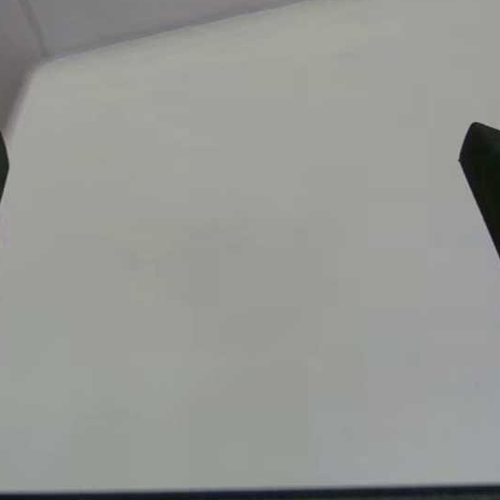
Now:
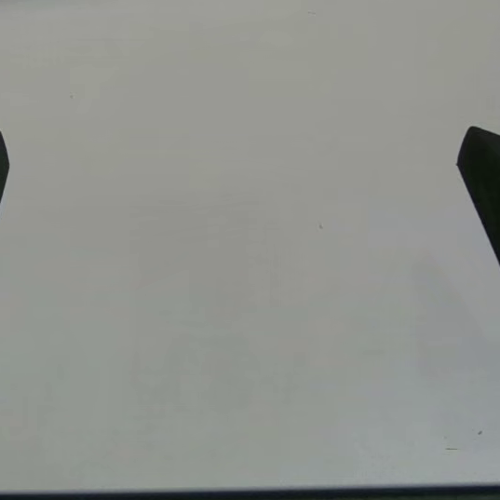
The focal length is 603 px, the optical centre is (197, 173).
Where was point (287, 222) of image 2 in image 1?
[333, 262]
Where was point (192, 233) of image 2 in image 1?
[245, 277]
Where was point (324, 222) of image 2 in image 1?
[368, 259]
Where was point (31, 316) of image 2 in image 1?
[104, 362]
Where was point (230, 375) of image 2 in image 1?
[288, 409]
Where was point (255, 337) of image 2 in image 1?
[310, 372]
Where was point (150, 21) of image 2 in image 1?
[193, 76]
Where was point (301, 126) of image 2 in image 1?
[341, 167]
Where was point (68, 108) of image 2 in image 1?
[124, 165]
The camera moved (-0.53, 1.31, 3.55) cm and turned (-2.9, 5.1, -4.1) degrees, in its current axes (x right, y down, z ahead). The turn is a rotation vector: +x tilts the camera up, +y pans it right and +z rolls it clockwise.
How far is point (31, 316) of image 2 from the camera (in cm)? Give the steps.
Match in image 1: (104, 362)
Lens distortion: small
Without the rotation = (104, 362) rotated by (2.9, -5.1, 4.1) degrees = (38, 323)
Disparity in x = 38 - 31 = 7 px, too small to triangulate
Depth ~ 35.7 cm
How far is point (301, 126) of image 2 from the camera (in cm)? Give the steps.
Match in image 1: (341, 167)
Lens distortion: small
Without the rotation = (341, 167) rotated by (2.9, -5.1, 4.1) degrees = (287, 145)
Disparity in y = 145 - 126 = 19 px
Pixels from centre = 145 - 173 = -28 px
Depth = (focal length * move down - pixels from centre * move ahead) / disparity = (603 * 1.31 - (-28) * 3.55) / 19 = (789.93 - (-99.4)) / 19 = 889.33 / 19 = 46.8 cm
